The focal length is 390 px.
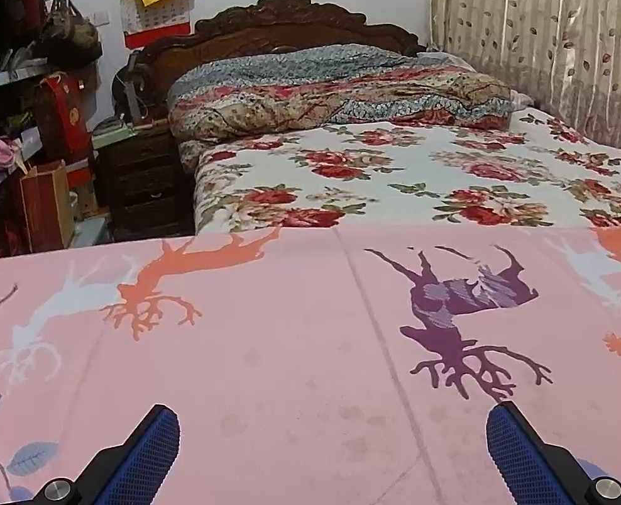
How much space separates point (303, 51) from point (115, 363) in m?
2.06

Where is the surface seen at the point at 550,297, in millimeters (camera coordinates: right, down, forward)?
(244, 39, 336)

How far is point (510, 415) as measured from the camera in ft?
0.29

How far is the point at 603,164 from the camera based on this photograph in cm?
100.1

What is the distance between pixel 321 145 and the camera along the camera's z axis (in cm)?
113.6

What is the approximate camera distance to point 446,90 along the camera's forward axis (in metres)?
1.44

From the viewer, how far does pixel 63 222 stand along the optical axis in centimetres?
133.3

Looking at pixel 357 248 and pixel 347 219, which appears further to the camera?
pixel 347 219

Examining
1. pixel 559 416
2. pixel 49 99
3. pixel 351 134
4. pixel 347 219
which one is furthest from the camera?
pixel 49 99

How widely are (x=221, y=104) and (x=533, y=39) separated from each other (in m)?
1.41

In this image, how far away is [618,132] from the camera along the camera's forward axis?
1119mm

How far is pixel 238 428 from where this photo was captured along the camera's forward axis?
8.72 inches

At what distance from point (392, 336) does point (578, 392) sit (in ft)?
0.52

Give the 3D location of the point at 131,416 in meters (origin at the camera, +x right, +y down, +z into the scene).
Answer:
(-0.126, 0.108, 0.228)

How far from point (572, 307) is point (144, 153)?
1.74 meters

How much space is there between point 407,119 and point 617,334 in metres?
1.26

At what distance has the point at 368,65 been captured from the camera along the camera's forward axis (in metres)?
1.85

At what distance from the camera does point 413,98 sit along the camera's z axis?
1426mm

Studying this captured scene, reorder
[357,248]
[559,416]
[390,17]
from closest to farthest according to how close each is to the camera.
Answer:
[559,416], [357,248], [390,17]

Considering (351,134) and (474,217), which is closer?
(474,217)

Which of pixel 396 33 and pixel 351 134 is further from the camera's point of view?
pixel 396 33

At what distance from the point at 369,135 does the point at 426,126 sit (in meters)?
0.27

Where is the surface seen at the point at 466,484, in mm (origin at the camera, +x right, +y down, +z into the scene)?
(88, 130, 177)
